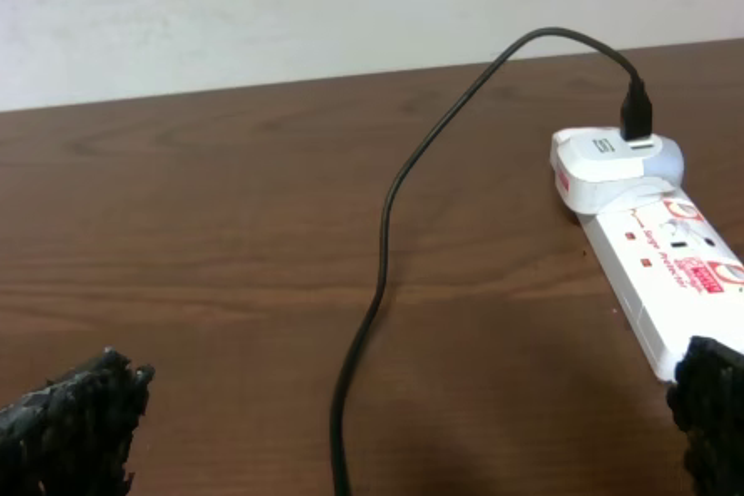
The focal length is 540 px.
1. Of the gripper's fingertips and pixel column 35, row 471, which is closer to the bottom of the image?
pixel column 35, row 471
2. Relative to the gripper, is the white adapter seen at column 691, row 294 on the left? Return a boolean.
false
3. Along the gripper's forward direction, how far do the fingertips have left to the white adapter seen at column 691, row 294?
approximately 0.152 m
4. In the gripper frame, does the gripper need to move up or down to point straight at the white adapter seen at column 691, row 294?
down
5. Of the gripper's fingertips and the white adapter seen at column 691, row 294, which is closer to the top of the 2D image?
the white adapter seen at column 691, row 294
